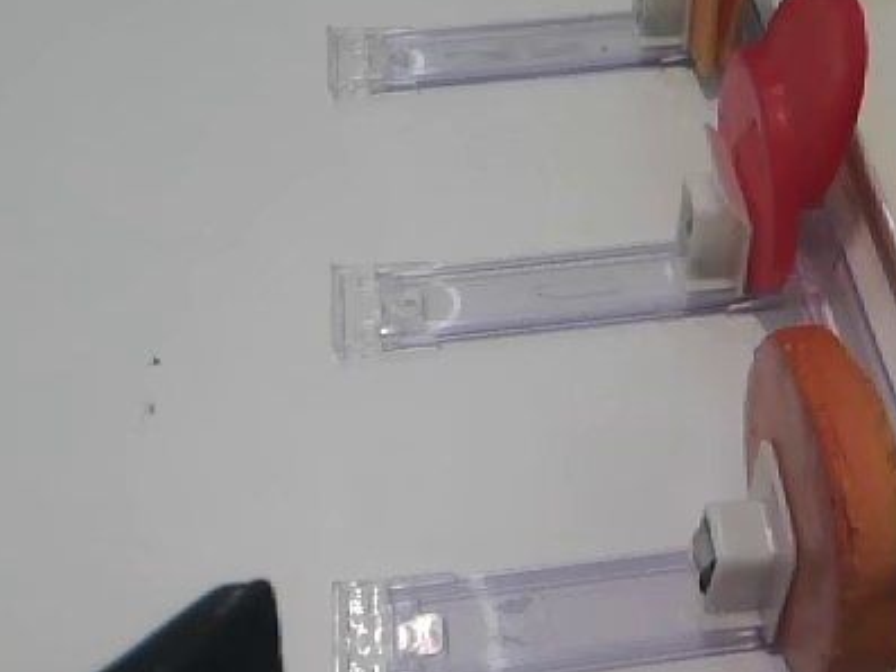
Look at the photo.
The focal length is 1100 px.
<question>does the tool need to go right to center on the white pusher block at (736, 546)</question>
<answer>yes</answer>
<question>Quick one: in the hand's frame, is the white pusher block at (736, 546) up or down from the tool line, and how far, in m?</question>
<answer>0.081 down</answer>
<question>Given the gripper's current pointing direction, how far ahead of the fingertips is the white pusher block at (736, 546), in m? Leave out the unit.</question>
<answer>0.153</answer>
